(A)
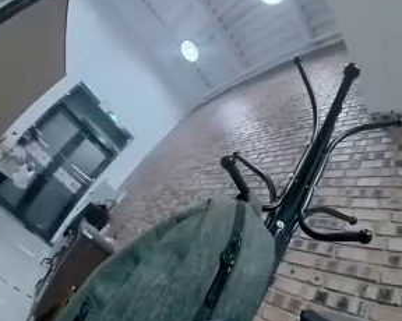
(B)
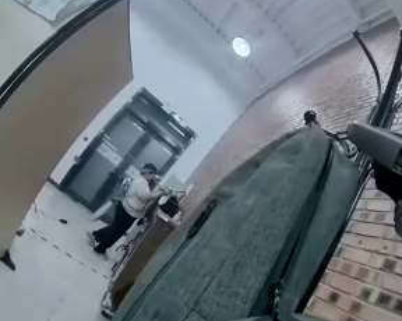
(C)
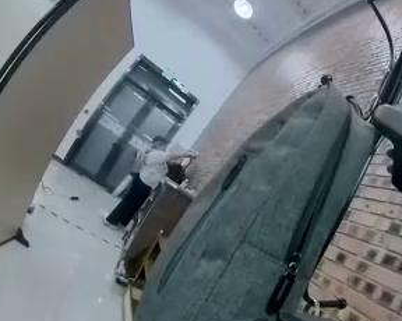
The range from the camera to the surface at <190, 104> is 4.9 metres.
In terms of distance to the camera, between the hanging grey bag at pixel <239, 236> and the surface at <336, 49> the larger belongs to the surface at <336, 49>.
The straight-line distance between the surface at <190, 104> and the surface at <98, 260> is 3.7 metres.
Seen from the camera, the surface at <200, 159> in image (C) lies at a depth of 3.6 metres.
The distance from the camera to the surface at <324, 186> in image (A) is 0.9 metres.
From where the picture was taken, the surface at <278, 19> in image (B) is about 4.0 metres away.
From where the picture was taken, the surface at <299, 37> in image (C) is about 3.8 metres away.
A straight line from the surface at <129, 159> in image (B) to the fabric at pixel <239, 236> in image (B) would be 4.8 metres long.
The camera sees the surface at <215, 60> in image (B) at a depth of 5.3 metres.
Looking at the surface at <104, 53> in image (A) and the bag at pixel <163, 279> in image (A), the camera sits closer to the bag at pixel <163, 279> in image (A).
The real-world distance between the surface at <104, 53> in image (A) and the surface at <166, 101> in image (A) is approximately 1.7 metres.
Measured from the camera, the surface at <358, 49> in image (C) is 1.5 metres away.
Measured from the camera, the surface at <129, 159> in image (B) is 4.7 metres away.
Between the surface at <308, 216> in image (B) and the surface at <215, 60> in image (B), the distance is 5.7 metres.
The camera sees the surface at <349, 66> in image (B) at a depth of 2.0 metres.
